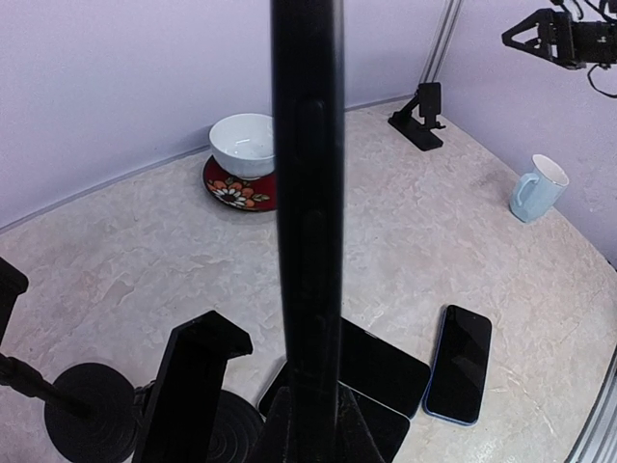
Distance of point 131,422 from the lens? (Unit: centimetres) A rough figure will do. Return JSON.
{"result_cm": 26}

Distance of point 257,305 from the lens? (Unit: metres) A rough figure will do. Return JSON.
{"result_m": 0.38}

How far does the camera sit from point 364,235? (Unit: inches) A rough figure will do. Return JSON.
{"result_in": 19}

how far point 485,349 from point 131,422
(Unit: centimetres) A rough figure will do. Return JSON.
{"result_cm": 40}

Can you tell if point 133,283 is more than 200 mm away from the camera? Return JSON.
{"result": true}

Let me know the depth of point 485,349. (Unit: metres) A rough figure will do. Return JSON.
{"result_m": 0.37}

